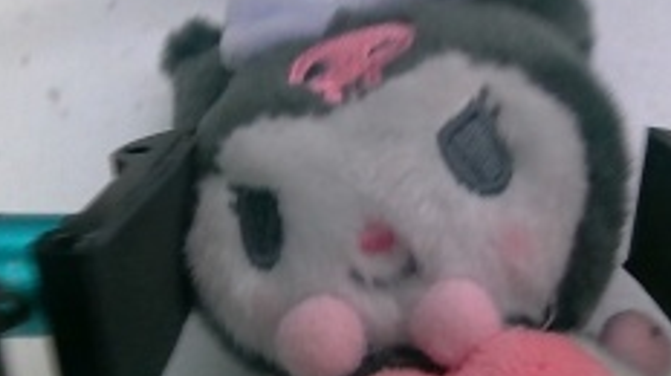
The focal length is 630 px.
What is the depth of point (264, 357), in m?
0.080
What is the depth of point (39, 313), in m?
0.071
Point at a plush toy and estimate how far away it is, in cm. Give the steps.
Pixel: (397, 105)
Edges: (199, 306), (624, 183)
Apparent size = √((624 − 199)² + (306 − 183)²) = 442 px
Actual size ≈ 6.0 cm
Distance from the camera = focal length × actual size ÷ apparent size = 630 × 6.0 ÷ 442 = 8.6 cm
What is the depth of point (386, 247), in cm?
7.6
